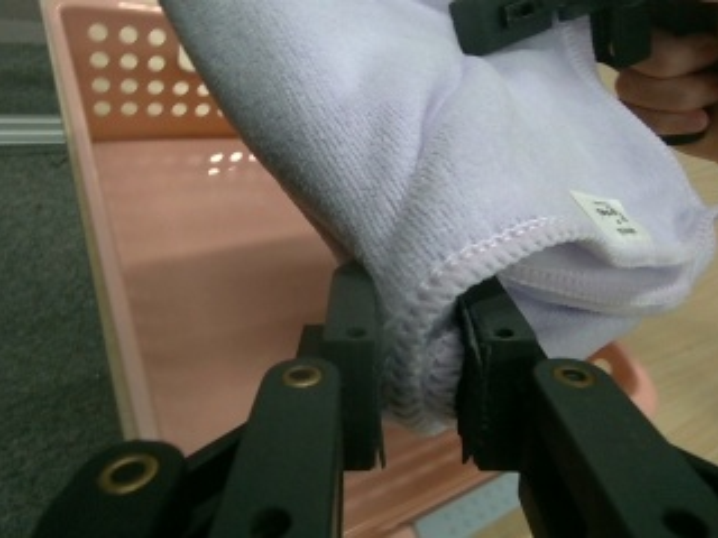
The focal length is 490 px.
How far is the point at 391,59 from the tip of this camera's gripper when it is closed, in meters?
0.061

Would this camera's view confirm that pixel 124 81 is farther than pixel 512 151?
Yes

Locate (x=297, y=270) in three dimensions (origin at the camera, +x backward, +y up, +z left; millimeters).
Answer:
(-304, -1, 38)

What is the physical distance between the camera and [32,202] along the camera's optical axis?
1022mm

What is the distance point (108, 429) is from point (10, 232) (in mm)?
465

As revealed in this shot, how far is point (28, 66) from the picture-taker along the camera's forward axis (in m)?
1.247

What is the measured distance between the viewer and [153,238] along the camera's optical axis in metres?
0.280

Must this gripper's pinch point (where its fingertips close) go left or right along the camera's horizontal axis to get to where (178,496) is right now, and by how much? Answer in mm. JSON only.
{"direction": "left", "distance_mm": 32}

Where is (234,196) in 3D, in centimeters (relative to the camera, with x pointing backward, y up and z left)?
(-32.3, 4.8, 8.2)

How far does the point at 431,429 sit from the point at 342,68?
80mm

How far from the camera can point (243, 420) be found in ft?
0.770

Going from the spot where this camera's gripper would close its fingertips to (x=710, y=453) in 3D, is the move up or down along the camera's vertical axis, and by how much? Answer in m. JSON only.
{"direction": "down", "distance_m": 0.122}

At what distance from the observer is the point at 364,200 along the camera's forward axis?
97 mm

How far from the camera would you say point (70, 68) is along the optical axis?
0.719ft

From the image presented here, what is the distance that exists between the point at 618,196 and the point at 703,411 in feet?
0.977

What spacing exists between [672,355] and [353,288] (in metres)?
0.395

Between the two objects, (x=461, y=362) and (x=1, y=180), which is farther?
(x=1, y=180)

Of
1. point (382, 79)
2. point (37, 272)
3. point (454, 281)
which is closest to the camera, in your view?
point (454, 281)

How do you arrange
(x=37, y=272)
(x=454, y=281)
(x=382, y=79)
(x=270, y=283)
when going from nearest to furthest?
(x=454, y=281), (x=382, y=79), (x=270, y=283), (x=37, y=272)

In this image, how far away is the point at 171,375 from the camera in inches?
9.31

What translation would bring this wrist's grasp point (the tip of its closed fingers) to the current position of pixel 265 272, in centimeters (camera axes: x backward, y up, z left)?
(-18.1, 0.6, 6.7)

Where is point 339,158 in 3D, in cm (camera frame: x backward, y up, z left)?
(-9.8, 2.2, 0.4)

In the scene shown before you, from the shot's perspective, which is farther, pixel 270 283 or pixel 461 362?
pixel 270 283

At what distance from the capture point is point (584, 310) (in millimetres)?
139

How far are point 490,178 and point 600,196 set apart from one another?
0.220ft

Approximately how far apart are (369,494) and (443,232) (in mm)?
183

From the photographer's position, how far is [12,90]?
118.2cm
